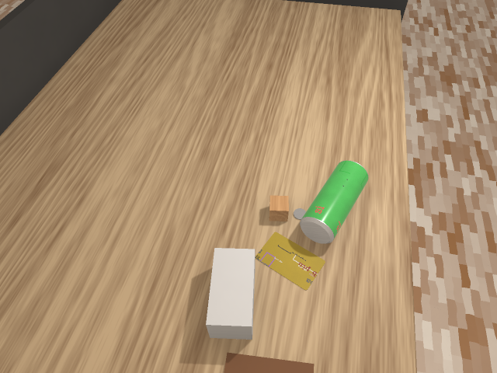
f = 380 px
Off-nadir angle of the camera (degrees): 39 degrees
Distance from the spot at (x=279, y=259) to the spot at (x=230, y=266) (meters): 0.088 m
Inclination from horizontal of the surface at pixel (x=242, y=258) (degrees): 0 degrees
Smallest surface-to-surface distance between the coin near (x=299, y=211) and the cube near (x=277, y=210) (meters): 0.009 m
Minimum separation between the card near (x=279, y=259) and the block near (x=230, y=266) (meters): 0.010 m
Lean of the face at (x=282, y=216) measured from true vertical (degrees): 0 degrees
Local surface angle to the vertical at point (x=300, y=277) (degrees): 90 degrees
